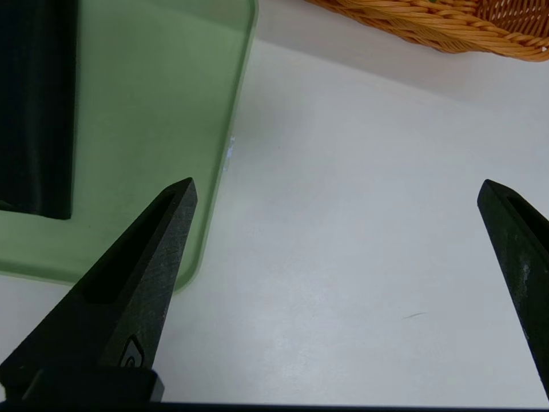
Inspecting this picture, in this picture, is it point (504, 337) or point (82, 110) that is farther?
point (504, 337)

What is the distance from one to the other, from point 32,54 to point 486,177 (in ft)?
1.254

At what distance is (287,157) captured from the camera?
318 millimetres

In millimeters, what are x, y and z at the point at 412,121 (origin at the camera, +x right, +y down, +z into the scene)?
(128, -79, 334)

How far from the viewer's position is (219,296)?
1.013ft

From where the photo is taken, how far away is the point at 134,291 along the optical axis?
0.077 metres

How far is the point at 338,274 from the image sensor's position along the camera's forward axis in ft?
1.058

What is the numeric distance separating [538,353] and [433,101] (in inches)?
11.93

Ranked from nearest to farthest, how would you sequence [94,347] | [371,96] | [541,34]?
[94,347]
[541,34]
[371,96]

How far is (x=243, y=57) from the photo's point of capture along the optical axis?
314 mm

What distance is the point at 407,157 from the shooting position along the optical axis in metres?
0.333

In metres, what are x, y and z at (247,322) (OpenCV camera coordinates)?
(-0.022, 0.097, 0.311)

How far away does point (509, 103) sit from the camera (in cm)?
34.9

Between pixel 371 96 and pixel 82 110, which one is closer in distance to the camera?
pixel 82 110

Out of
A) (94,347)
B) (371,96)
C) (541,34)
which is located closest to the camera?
(94,347)

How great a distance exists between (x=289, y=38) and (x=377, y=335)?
27.3 cm

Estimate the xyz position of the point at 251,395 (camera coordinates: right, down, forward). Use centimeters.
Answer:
(-1.8, 15.9, 31.1)

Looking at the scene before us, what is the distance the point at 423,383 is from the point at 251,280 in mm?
187

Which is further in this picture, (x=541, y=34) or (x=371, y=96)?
(x=371, y=96)

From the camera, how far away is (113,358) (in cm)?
6.8

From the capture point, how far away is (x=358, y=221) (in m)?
0.326

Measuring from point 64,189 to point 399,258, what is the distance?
0.908 feet

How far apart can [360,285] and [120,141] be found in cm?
23.2
